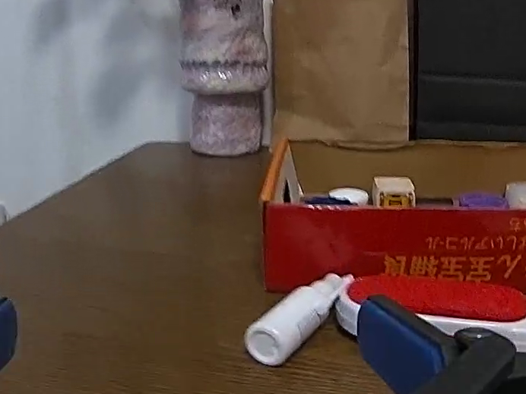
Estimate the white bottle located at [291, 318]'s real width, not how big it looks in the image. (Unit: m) 0.029 m
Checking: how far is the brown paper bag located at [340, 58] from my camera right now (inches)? 31.2 in
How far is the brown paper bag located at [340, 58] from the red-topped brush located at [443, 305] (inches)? 20.9 in
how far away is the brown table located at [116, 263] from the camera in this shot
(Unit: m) 0.480 m
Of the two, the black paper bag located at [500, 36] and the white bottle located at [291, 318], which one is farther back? The black paper bag
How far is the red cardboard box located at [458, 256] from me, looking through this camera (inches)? 14.6 in
